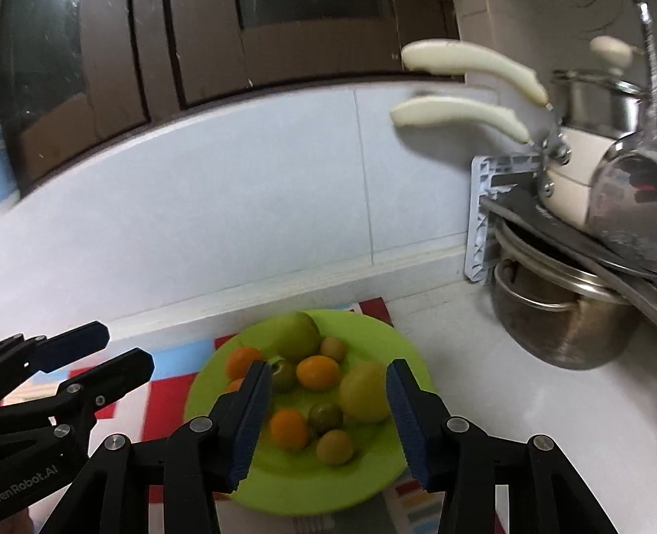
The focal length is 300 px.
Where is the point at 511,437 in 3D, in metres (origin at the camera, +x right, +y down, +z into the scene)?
(0.153, 0.139, 0.189)

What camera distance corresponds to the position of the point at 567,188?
0.641ft

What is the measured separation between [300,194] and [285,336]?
0.141 meters

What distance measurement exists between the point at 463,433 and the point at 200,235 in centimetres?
29.3

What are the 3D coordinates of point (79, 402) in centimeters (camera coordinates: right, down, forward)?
(-10.0, 5.2, 8.2)

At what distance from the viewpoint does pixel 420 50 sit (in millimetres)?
197

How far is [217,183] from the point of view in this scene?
0.897 ft

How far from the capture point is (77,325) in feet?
0.976

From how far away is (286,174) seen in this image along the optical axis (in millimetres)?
287

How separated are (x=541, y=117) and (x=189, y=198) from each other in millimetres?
449

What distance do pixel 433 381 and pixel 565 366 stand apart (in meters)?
0.145

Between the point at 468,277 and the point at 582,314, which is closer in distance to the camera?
the point at 582,314

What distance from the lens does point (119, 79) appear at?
241 millimetres

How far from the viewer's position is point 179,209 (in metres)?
0.275

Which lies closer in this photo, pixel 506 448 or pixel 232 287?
pixel 506 448

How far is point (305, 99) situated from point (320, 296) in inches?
8.30

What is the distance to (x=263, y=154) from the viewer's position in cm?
27.2

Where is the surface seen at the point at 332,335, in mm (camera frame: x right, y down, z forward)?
(4, 71, 310)

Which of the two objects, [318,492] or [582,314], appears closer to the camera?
[318,492]

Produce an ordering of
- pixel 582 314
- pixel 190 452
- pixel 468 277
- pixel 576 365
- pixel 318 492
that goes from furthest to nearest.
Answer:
pixel 468 277
pixel 576 365
pixel 582 314
pixel 318 492
pixel 190 452

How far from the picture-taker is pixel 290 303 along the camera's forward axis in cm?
33.8

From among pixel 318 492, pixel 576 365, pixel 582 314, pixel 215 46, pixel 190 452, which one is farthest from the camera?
pixel 215 46

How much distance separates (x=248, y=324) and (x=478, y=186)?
0.986 ft
